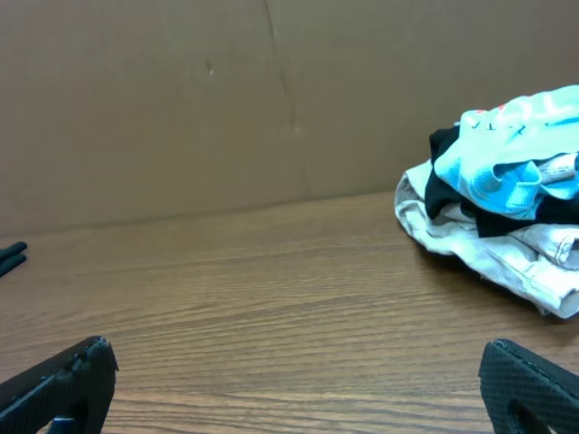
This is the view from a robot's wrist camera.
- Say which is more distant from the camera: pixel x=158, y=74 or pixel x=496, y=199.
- Pixel x=158, y=74 is further away.
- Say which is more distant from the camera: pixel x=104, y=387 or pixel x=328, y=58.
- Pixel x=328, y=58 is further away.
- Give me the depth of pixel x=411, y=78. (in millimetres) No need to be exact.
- 531 millimetres or so.
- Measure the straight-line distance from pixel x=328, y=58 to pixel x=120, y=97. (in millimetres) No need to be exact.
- 324 millimetres
